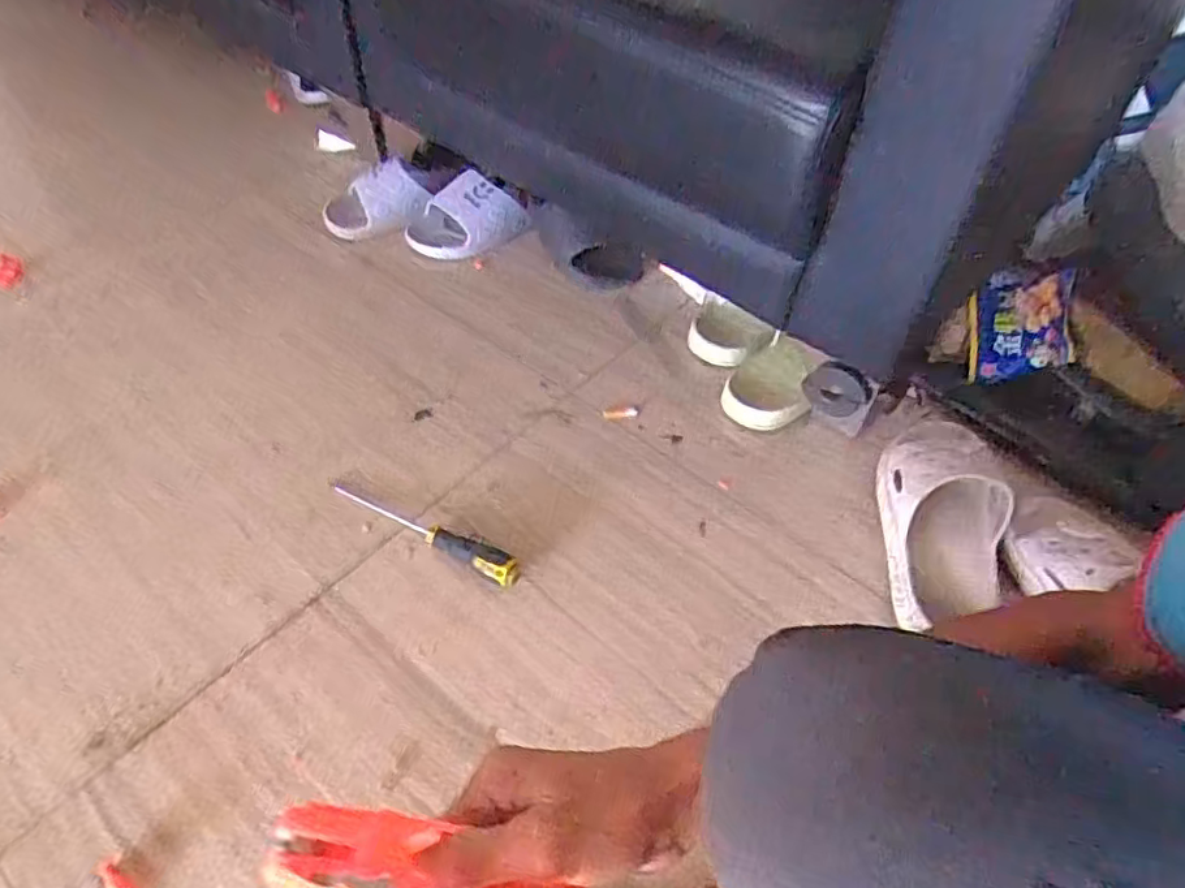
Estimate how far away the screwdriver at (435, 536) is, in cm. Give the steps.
Edge pixels: (339, 483), (513, 583)
True span across the view ≈ 18.2 cm
Span in the image = sqrt((513 - 339)^2 + (583 - 483)^2) = 201 px
Focal length ≈ 740 px
Distance = focal length * true span / span in the image = 740 * 18.2 / 201 = 67.0 cm
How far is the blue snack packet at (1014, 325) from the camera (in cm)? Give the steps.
Edge pixels: (1010, 267), (1010, 378)
True span across the view ≈ 12.0 cm
Span in the image = 378 - 267 = 111 px
Distance = focal length * true span / span in the image = 740 * 12.0 / 111 = 80.0 cm
